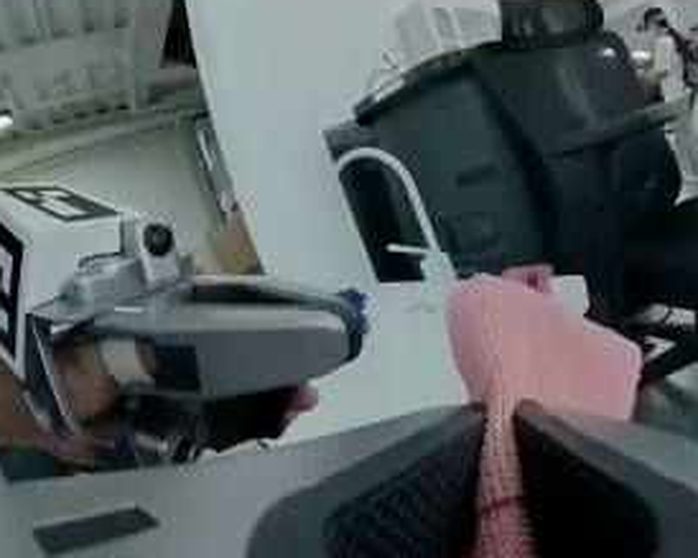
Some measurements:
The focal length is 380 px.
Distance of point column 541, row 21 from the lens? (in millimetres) I'd say 742 millimetres.
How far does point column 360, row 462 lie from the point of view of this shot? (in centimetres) I'd estimate 8.2 centimetres.
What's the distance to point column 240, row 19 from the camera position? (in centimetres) Point column 240, row 19 sits about 97.3 centimetres away.
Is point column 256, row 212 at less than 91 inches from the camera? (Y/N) Y
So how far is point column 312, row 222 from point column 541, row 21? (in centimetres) Straight line: 81.2 centimetres.
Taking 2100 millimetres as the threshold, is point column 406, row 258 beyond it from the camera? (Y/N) N
